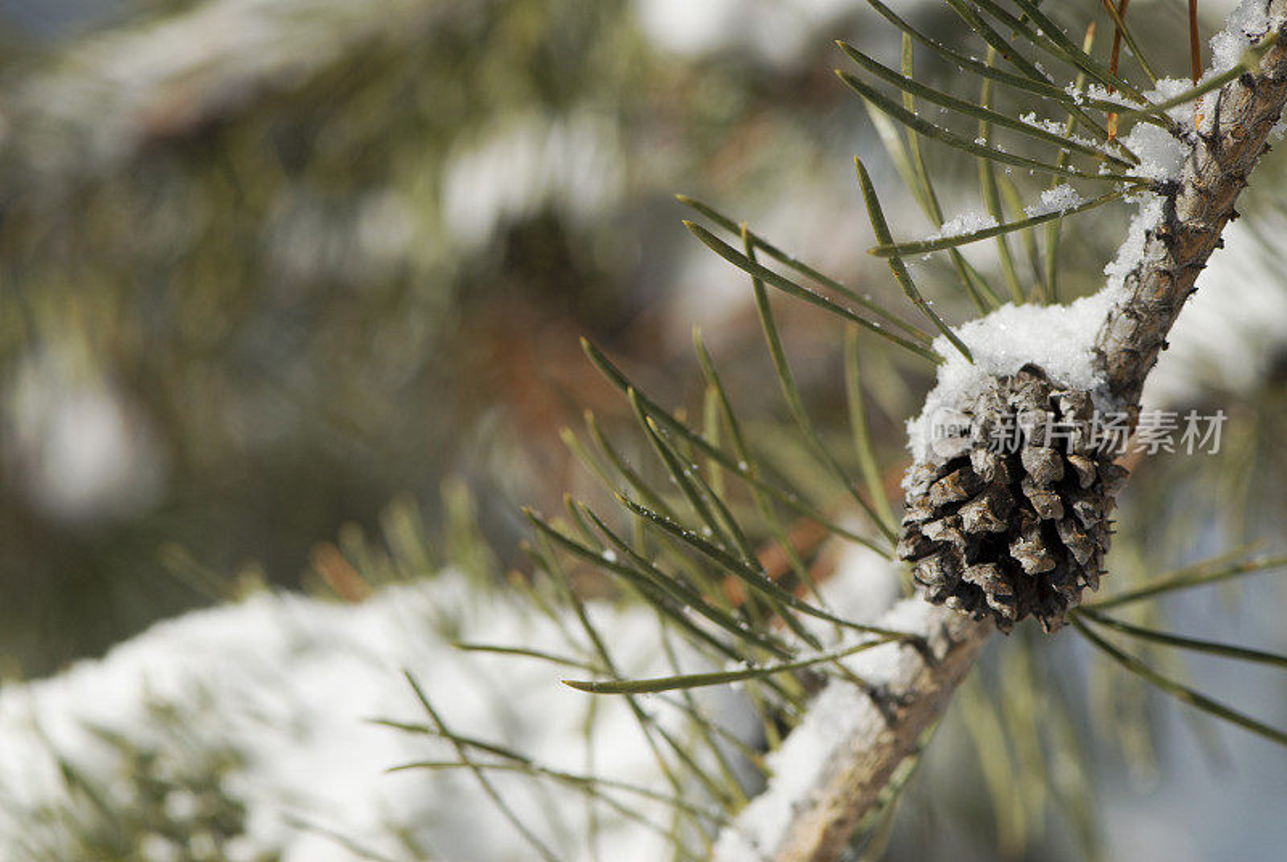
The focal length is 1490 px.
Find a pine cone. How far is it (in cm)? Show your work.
Pixel: (1014, 507)
Edge pixels: (972, 616), (1059, 388)
Apparent span = √((1059 - 972)² + (616 - 388)²) = 244 px
Physical span ≈ 4.0 cm
Depth = focal length × physical span / apparent span = 1490 × 4.0 / 244 = 24.4 cm
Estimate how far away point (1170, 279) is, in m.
0.241
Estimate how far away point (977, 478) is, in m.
0.245
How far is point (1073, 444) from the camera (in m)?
0.241
